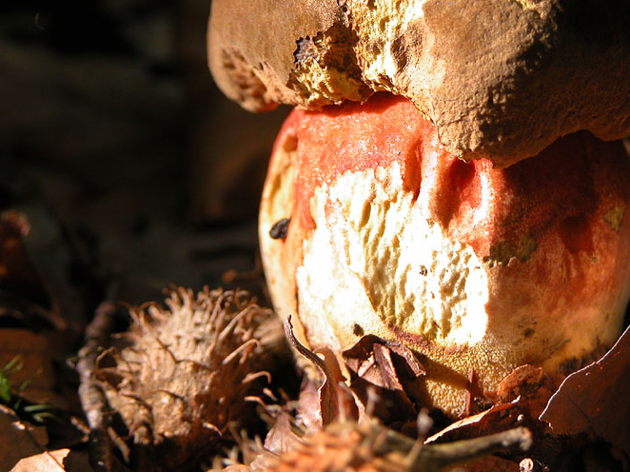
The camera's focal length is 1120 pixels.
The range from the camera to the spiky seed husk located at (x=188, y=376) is 12.7 centimeters.
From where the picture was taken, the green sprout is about 13.6 centimeters away.
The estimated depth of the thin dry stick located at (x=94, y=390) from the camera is 13.5 centimeters.
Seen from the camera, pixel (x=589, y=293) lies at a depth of 12.3 centimeters.
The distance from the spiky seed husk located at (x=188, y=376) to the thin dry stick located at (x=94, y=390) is 1.6 centimeters.
